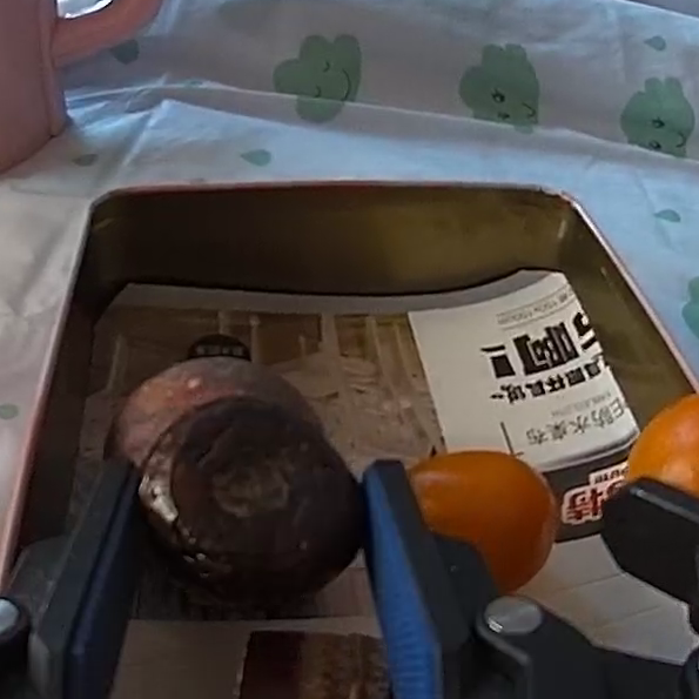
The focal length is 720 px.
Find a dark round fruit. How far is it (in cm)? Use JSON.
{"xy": [256, 511], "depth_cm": 10.3}
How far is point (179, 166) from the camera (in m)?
0.309
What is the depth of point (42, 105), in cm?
32.4
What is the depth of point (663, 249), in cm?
26.5
